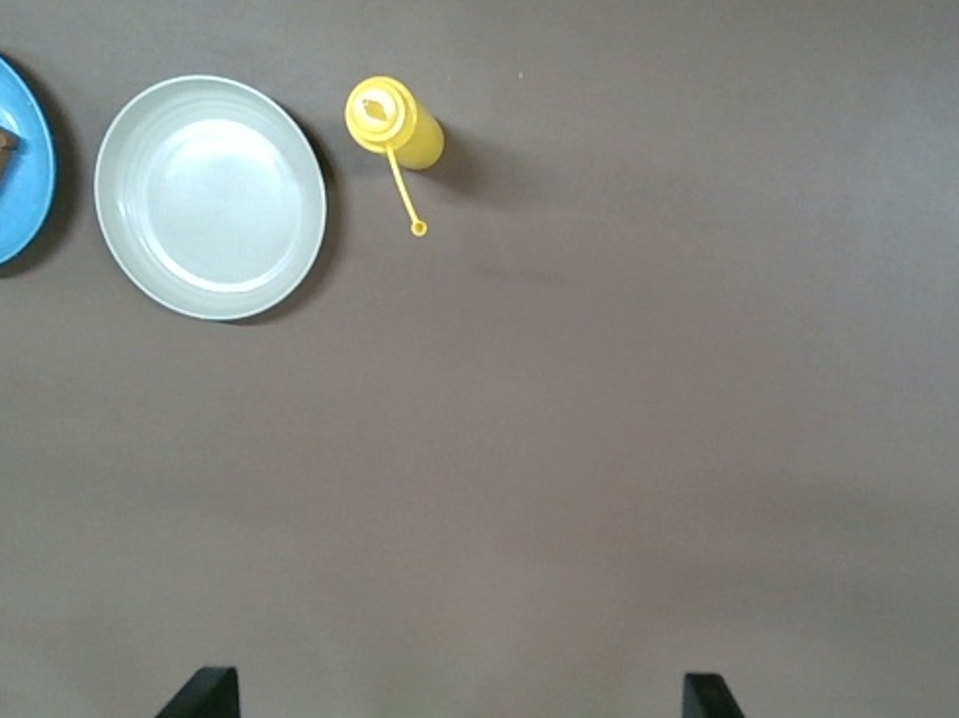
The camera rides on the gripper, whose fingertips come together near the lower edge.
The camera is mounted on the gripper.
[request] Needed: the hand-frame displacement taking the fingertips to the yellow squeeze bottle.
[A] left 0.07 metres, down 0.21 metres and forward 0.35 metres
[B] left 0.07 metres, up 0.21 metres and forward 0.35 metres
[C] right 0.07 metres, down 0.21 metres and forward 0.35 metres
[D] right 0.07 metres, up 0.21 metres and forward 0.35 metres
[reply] [B]
